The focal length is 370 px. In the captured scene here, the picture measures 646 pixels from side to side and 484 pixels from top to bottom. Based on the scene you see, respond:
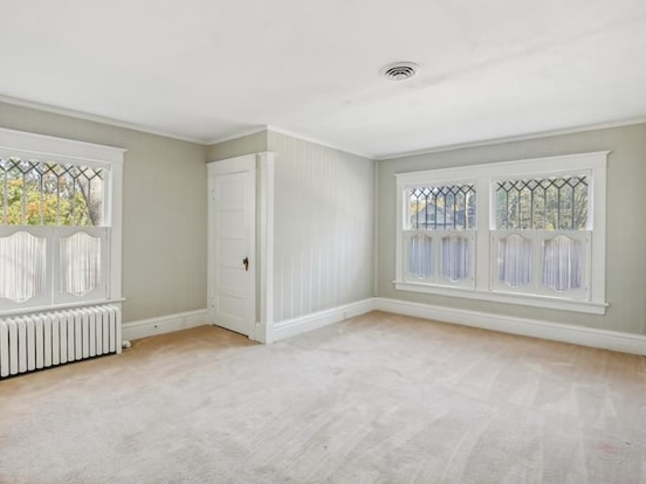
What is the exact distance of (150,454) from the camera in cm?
216

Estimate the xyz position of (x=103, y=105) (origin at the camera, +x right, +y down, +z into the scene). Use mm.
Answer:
(-2158, -1339, 3600)

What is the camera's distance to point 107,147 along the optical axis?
13.2ft

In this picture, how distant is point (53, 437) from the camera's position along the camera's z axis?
7.52 ft

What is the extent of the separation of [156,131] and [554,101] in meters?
4.27

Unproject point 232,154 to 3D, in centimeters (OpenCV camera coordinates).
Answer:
(-117, -111, 474)

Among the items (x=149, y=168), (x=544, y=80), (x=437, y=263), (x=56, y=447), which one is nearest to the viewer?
(x=56, y=447)

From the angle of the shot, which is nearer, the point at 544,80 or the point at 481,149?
the point at 544,80

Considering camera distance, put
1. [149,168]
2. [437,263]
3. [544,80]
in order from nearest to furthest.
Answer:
[544,80], [149,168], [437,263]

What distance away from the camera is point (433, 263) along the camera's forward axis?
558cm

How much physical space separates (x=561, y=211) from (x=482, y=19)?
324 cm

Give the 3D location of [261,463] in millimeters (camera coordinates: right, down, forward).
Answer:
(-348, 1242, 2097)

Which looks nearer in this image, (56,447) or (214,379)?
(56,447)

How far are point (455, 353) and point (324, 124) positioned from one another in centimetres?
288

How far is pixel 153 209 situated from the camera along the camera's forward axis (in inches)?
178

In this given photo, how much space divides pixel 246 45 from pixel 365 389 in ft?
8.89

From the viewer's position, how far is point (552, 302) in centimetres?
460

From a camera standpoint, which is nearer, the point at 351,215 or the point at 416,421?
the point at 416,421

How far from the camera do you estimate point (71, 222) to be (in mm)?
3846

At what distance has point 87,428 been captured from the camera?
7.90ft

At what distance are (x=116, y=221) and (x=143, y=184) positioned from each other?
0.57 metres

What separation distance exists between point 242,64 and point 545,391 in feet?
11.5

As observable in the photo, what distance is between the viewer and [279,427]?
248 centimetres
